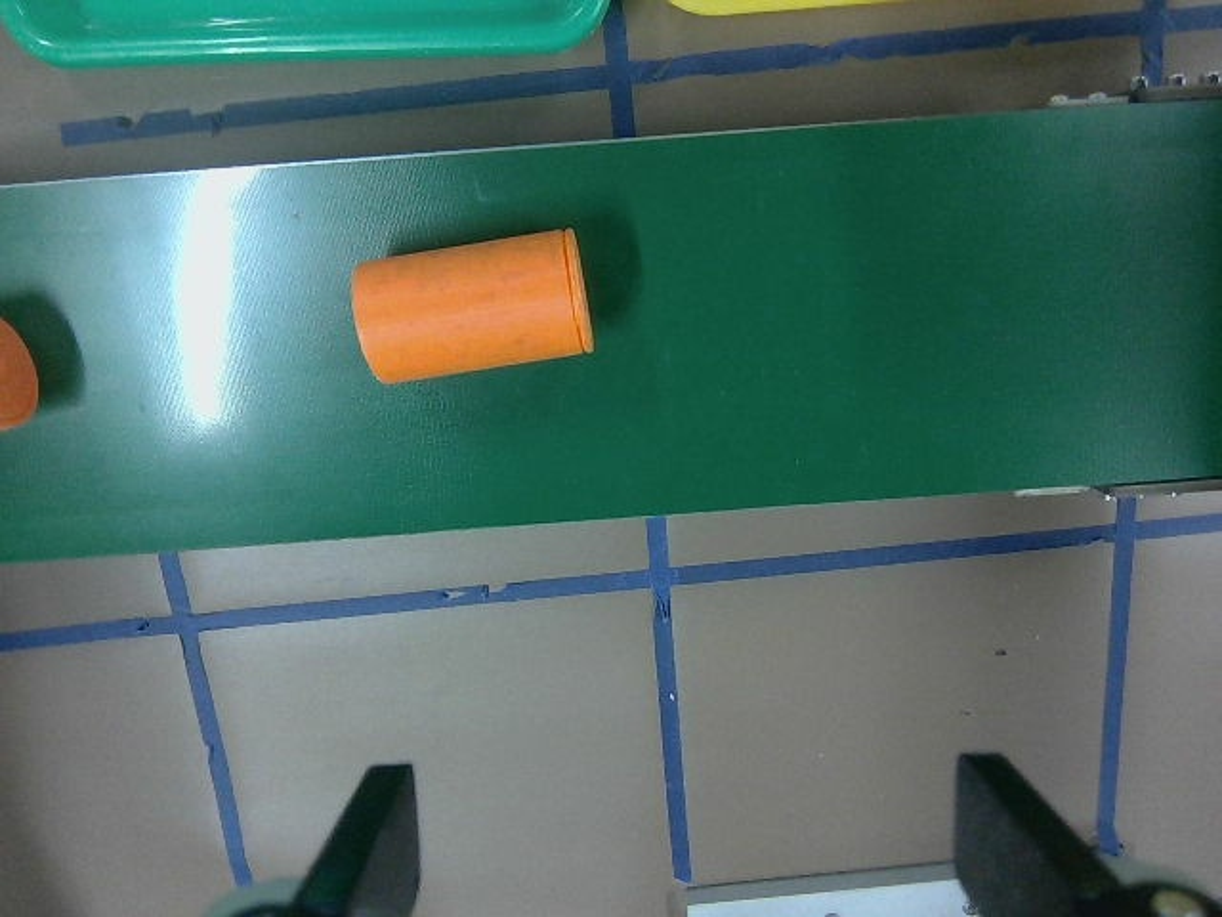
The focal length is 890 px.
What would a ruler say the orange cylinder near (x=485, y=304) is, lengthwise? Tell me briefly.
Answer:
Physically, the orange cylinder near (x=485, y=304) is about 83 mm in length.
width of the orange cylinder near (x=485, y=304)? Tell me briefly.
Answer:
The physical width of the orange cylinder near (x=485, y=304) comes out to 45 mm.
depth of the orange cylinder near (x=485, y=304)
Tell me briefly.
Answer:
The range from the camera to the orange cylinder near (x=485, y=304) is 316 mm.
